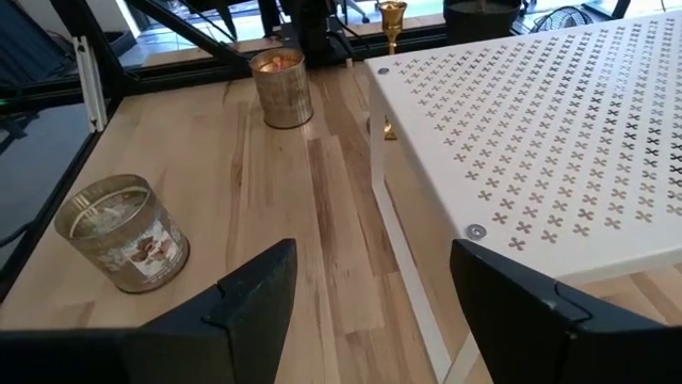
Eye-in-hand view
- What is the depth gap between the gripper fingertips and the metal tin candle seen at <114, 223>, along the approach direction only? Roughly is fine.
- About 18 centimeters.
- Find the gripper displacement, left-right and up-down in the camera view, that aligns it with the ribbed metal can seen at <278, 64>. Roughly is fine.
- Left 11 centimeters, then up 5 centimeters.
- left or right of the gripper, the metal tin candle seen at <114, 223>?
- Left.
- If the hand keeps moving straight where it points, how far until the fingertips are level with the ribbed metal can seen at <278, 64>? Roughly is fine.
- About 43 centimeters.
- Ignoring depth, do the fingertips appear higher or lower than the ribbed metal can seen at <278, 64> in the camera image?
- Lower.
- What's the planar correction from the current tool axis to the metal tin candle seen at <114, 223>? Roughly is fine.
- Left 22 centimeters, then down 8 centimeters.
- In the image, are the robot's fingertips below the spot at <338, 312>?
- No.
